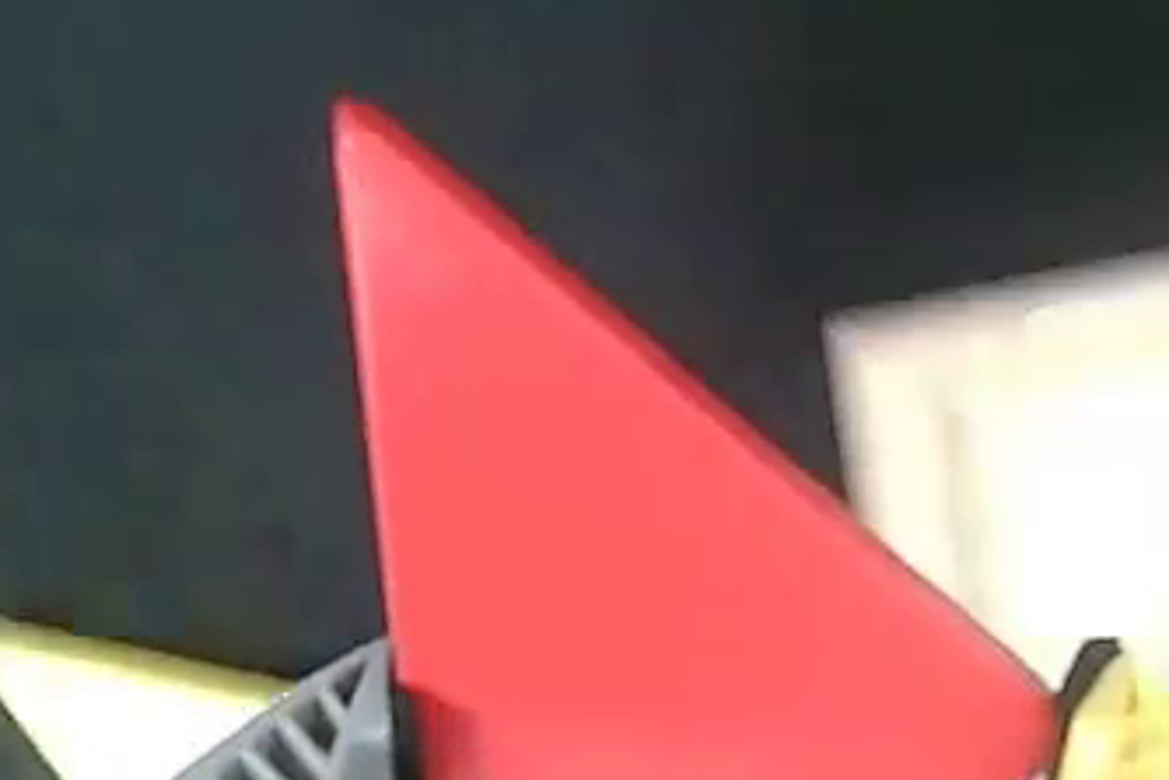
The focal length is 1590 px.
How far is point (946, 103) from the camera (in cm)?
18.6
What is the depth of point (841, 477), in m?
0.200
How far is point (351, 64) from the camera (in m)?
0.188
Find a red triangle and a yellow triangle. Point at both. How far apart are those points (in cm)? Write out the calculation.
Red triangle: pixel (712, 729), depth ~ 11.6 cm
Yellow triangle: pixel (113, 715), depth ~ 21.0 cm
Offset across the image ~ 7.0 cm
Depth offset = 21.0 - 11.6 = 9.4 cm
Total distance = sqrt(offset across the image**2 + depth offset**2) = sqrt(7.0**2 + 9.4**2) = 11.7 cm
